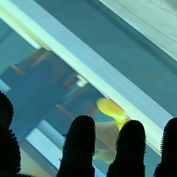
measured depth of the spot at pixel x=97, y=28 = 42.0 cm
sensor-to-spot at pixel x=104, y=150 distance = 37.1 cm
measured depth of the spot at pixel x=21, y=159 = 38.7 cm
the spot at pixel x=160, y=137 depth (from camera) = 36.1 cm
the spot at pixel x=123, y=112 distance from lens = 38.2 cm
